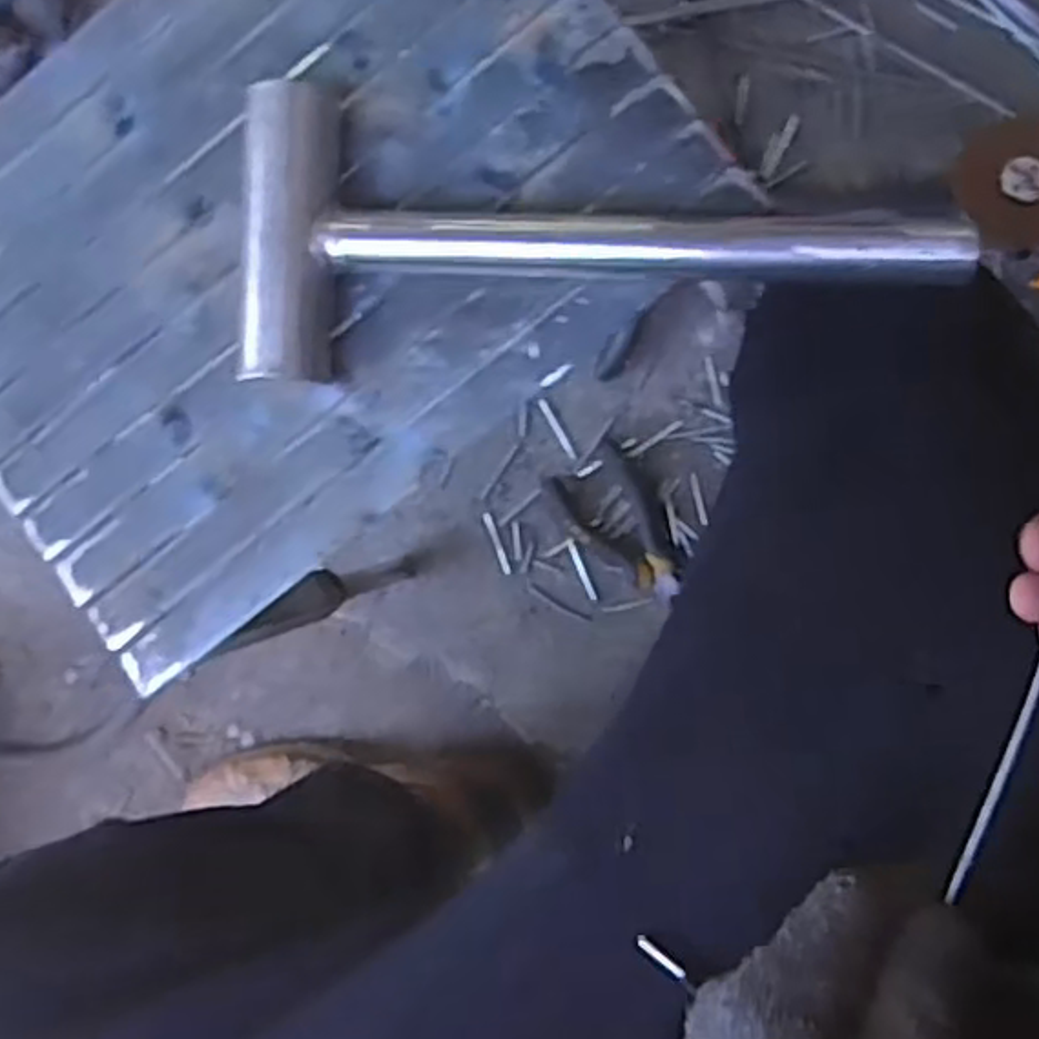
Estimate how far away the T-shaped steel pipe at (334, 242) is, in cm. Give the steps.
Edges: (240, 232), (974, 228)
Actual span ≈ 29.7 cm
Span in pixels = √((974 - 240)² + (232 - 228)²) = 734 px
Focal length ≈ 1120 px
Depth = focal length · actual span / span in pixels = 1120 · 29.7 / 734 = 45.3 cm
